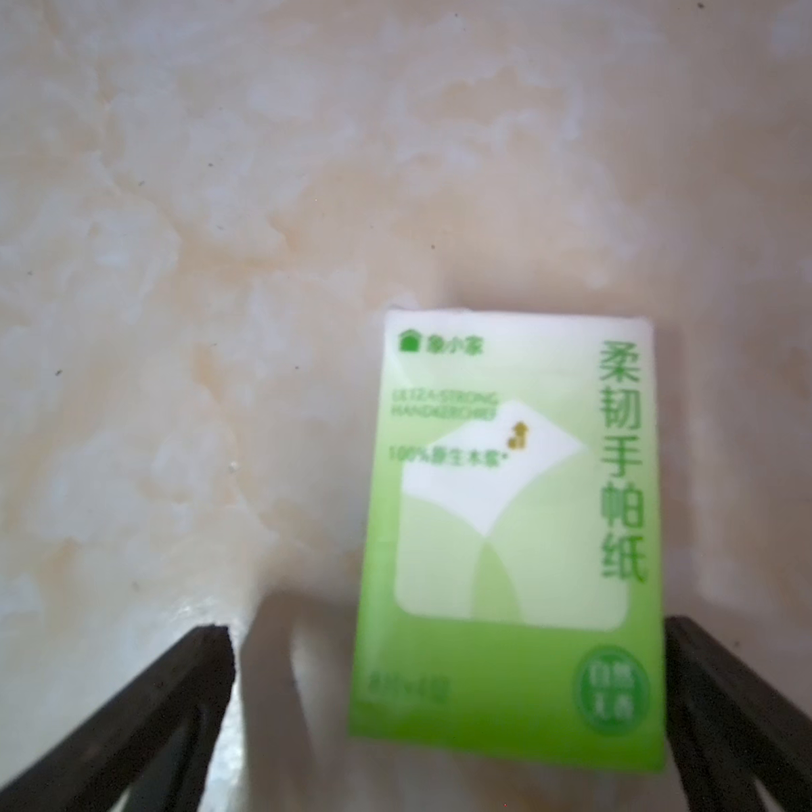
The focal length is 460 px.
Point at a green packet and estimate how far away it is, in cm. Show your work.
Location: (509, 658)
Edge pixels: (368, 531), (659, 545)
Size in pixels = sqrt((659 - 368)^2 + (545 - 531)^2) = 291 px
Real size: about 4.9 cm
Distance from the camera = focal length * real size / size in pixels = 460 * 4.9 / 291 = 7.7 cm
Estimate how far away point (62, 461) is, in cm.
11.7
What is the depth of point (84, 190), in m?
0.14
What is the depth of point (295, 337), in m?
0.12
